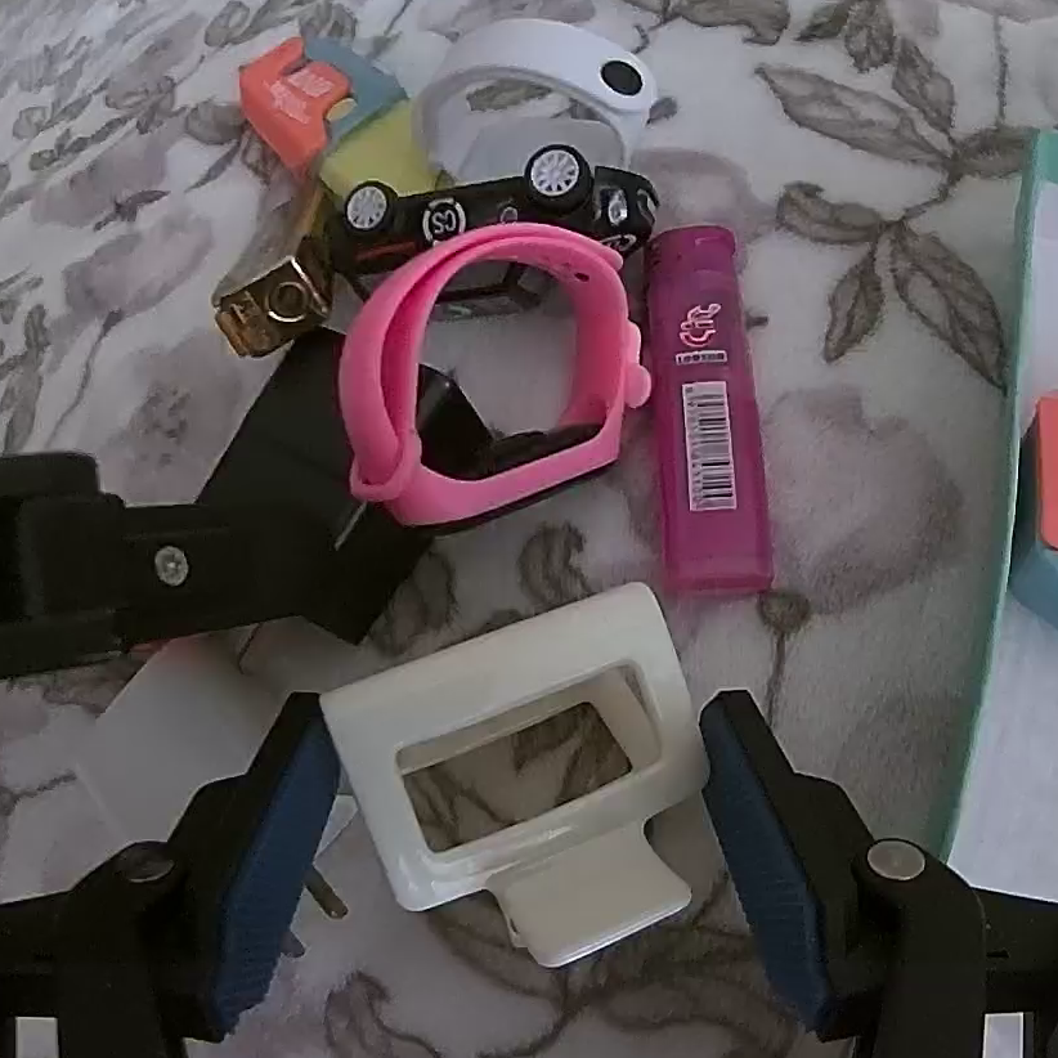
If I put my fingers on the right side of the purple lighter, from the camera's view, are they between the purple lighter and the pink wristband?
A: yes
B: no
B
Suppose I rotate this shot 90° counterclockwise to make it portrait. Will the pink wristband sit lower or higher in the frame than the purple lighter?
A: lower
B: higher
A
